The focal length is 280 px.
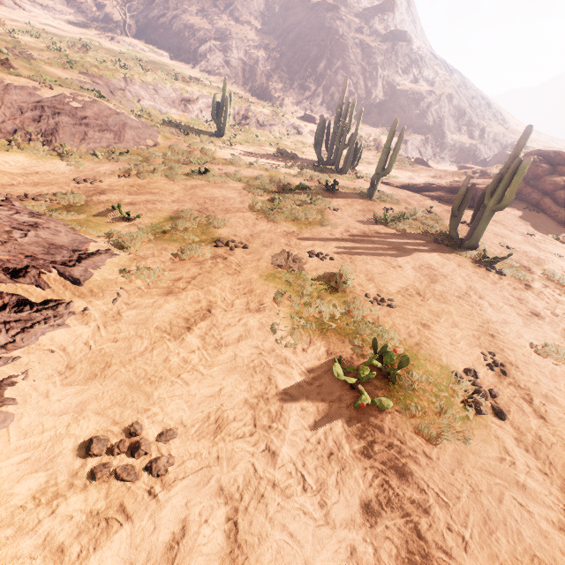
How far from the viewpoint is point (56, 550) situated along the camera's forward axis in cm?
207

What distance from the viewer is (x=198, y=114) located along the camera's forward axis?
27094 millimetres

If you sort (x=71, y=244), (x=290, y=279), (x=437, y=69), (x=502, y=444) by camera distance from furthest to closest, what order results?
(x=437, y=69)
(x=290, y=279)
(x=71, y=244)
(x=502, y=444)

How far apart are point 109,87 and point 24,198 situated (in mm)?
20006

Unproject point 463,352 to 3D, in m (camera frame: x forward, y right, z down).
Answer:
(4.99, 3.19, 1.24)

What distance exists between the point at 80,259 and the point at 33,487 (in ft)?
10.9

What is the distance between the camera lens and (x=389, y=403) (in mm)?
3424

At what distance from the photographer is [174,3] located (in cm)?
5331

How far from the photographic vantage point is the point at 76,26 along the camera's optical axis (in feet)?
150

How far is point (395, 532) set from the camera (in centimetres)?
258

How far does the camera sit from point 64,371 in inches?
127

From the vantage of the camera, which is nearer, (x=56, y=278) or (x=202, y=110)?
(x=56, y=278)

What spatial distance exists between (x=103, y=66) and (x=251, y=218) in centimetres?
2562

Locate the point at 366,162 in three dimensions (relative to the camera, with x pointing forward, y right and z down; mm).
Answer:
(26188, 7815, -11089)

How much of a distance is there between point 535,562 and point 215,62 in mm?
60016

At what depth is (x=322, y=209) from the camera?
11352 mm

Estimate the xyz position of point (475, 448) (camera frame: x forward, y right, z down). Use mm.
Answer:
(3438, 2347, 2014)

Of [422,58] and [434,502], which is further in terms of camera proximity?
[422,58]

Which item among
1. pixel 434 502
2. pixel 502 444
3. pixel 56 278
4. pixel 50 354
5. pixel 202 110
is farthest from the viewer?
pixel 202 110

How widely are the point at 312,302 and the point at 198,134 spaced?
72.0ft

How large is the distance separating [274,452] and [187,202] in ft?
27.4

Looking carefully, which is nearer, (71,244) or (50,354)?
(50,354)

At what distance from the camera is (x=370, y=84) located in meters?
46.6
